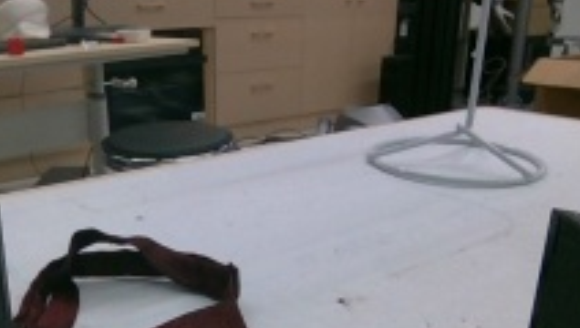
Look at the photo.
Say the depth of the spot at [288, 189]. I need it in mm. About 435 mm.
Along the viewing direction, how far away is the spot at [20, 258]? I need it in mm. The camera is 309 mm from the spot at [20, 258].
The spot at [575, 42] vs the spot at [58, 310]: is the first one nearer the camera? no
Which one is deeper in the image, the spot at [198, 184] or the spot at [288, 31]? That would be the spot at [288, 31].
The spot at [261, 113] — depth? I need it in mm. Its depth is about 3228 mm.
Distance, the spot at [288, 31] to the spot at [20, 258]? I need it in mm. Just about 3002 mm.
